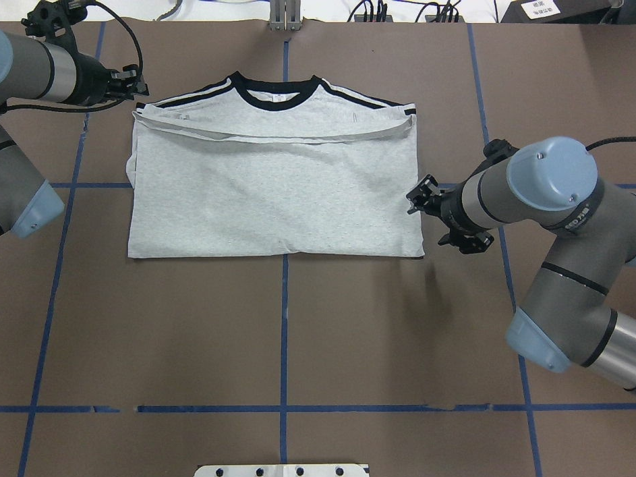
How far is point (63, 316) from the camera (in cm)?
80.5
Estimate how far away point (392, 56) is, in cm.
101.8
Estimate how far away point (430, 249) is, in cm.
85.5
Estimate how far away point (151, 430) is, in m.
0.742
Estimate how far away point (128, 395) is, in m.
0.761
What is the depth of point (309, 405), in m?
0.761
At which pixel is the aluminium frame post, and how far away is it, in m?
(285, 15), 0.991 m
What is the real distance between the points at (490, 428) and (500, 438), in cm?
1.9
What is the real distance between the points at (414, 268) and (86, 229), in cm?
59.9
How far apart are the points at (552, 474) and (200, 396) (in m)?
0.564
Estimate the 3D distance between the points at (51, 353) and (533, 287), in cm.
73.6
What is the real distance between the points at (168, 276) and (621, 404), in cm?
78.1
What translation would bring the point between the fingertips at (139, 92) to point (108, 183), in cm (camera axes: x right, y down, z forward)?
-8.4, 14.8, 7.7
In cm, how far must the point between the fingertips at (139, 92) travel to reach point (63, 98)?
19.9
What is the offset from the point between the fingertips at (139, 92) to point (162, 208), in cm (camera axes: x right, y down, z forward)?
2.6, 19.9, 4.7
